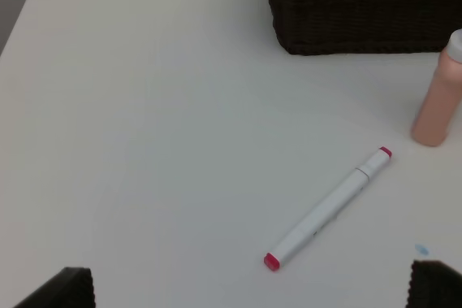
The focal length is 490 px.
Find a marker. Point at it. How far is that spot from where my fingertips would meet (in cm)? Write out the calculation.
Where the fingertips would meet: pixel (251, 280), depth ≈ 12.4 cm
Marker: pixel (328, 208), depth ≈ 38.4 cm
Forward = object depth − fingertip depth = 38.4 − 12.4 = 26.0 cm
Right of the fingertips ≈ 6.7 cm
Down from the fingertips ≈ 0.8 cm
Distance = √(forward² + right² + down²) = √(26.0² + 6.7² + 0.8²) = 26.9 cm
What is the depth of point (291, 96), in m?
0.477
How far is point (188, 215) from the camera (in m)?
0.397
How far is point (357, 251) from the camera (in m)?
0.371
